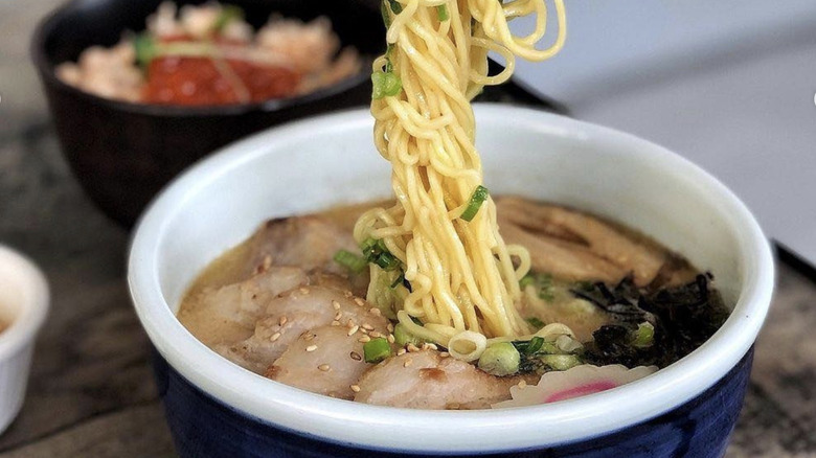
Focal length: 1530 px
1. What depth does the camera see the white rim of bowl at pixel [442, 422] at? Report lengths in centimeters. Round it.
41 cm or so.
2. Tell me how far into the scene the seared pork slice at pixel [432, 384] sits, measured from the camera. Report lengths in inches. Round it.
18 in, roughly.
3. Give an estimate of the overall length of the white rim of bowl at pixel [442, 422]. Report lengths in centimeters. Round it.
Roughly 17 cm at its longest.
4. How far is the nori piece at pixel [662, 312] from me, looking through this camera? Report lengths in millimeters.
Estimated at 512 mm.
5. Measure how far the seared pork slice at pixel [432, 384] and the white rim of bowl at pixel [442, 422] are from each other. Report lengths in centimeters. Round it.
Approximately 4 cm.
